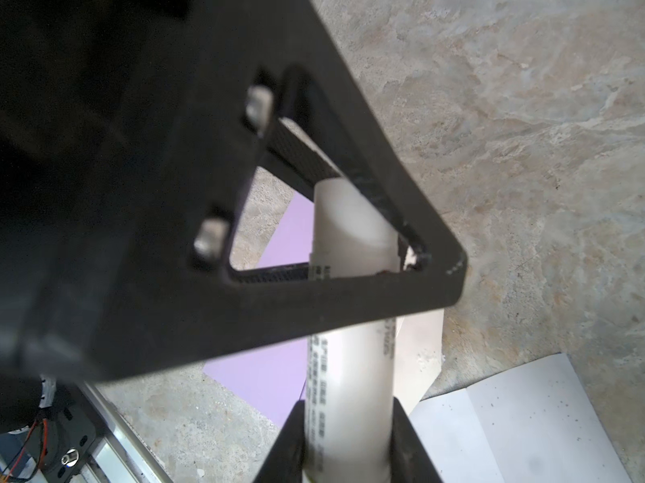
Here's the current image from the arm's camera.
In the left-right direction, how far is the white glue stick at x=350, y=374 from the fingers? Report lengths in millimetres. 3 millimetres right.
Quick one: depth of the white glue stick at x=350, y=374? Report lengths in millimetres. Roughly 69 millimetres.
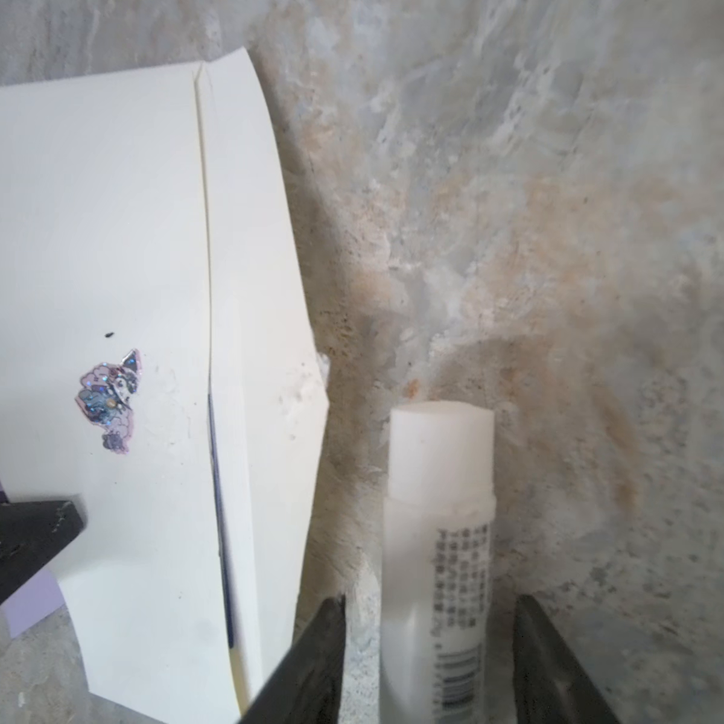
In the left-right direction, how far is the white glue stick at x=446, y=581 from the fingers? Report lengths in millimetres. 6 millimetres right.
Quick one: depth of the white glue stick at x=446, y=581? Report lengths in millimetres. Roughly 77 millimetres.
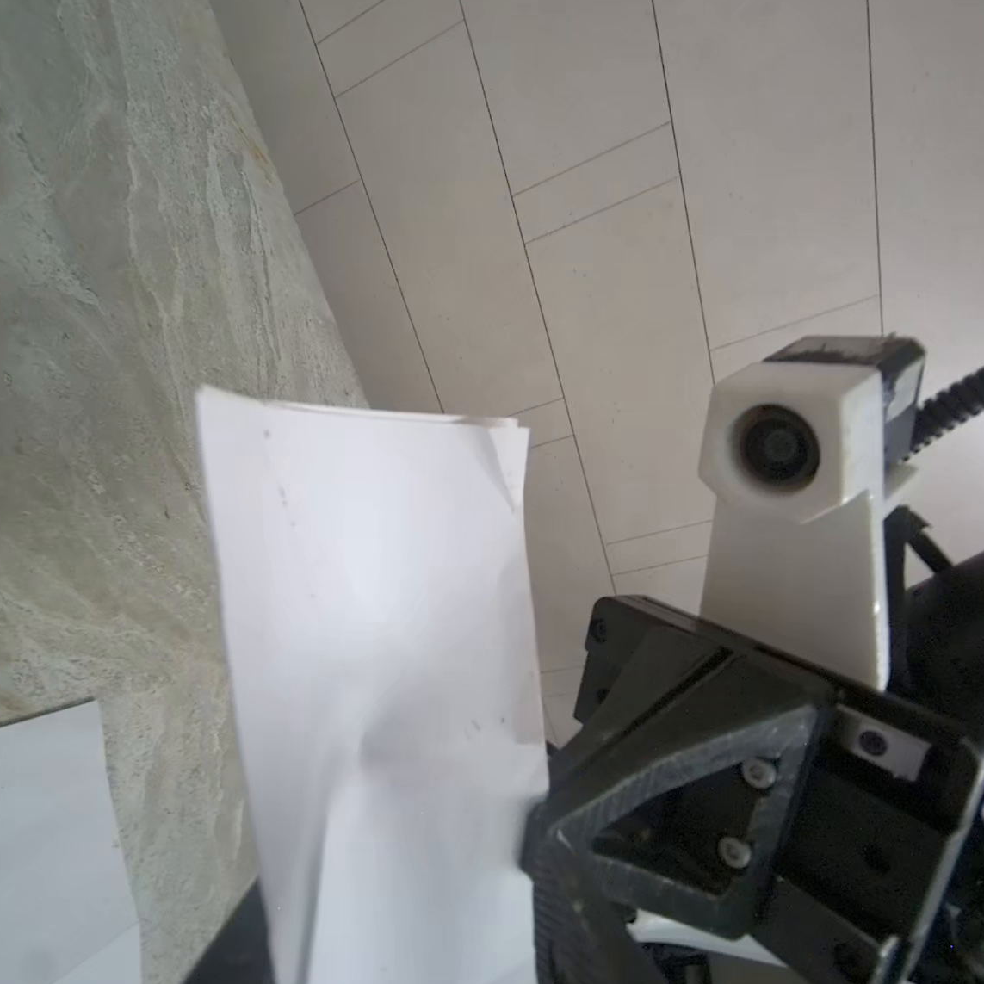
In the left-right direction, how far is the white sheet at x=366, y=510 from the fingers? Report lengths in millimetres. 8 millimetres left.
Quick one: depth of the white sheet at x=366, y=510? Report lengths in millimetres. Roughly 86 millimetres.
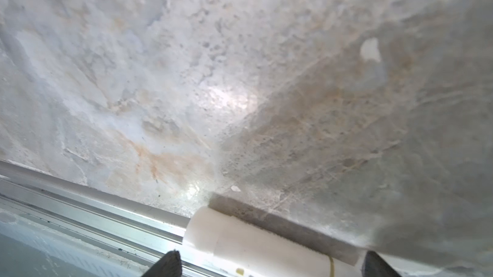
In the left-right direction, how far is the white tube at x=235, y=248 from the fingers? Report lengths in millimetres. 14 millimetres left.
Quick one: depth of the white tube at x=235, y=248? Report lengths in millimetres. Roughly 103 millimetres.
